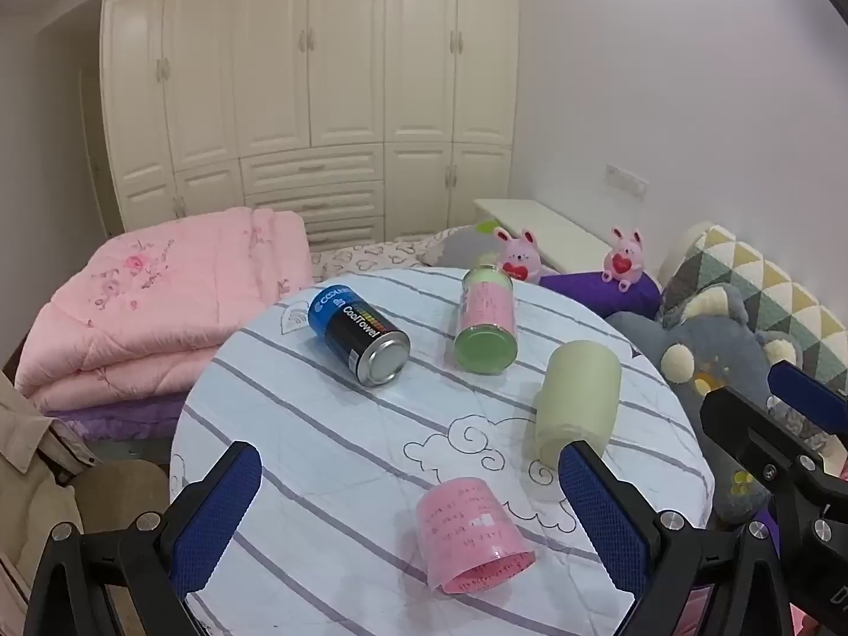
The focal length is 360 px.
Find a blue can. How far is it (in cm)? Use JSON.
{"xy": [355, 332], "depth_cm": 34.7}
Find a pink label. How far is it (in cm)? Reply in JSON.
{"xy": [485, 302], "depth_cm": 37.9}
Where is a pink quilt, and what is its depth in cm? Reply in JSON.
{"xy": [140, 321], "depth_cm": 69.5}
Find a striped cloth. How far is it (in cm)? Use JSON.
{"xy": [319, 604], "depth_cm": 19.1}
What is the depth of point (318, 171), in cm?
177.2
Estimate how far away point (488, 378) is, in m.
0.377
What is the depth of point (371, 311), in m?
0.368
